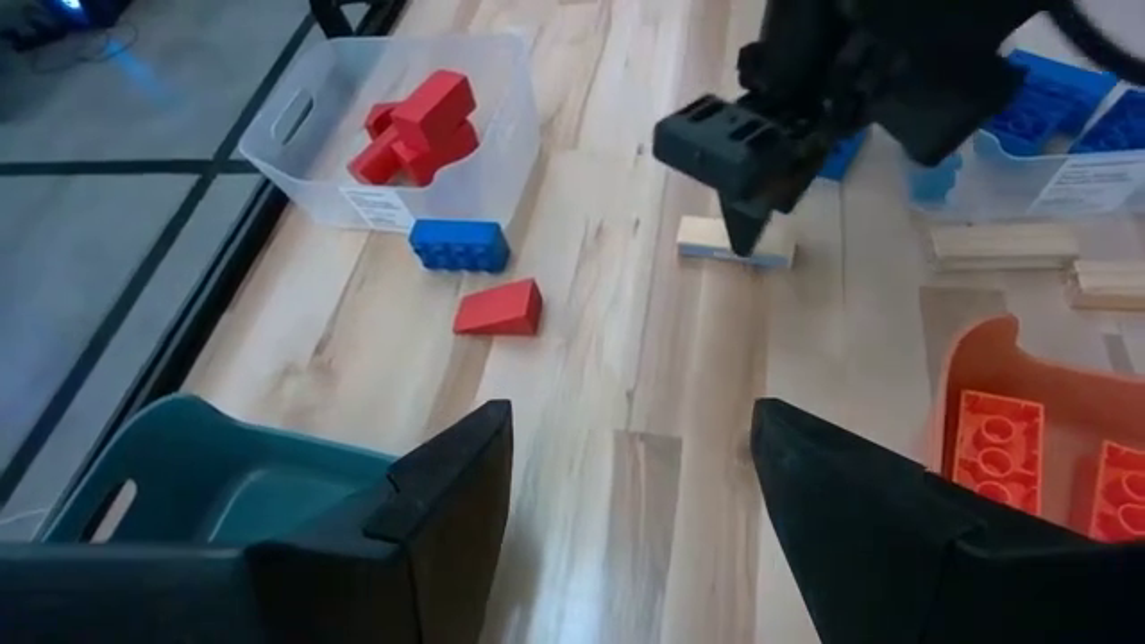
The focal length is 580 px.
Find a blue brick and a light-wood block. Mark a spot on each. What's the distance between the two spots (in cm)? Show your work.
Blue brick: pixel (455, 244), depth ≈ 40.1 cm
Light-wood block: pixel (995, 247), depth ≈ 34.1 cm
Difference across the image ≈ 33.3 cm
Depth difference = 40.1 - 34.1 = 6.0 cm
Total distance = √(difference across the image² + depth difference²) = √(33.3² + 6.0²) = 33.8 cm
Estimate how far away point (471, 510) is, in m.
0.08
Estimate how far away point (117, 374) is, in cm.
162.7
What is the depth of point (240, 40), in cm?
256.1
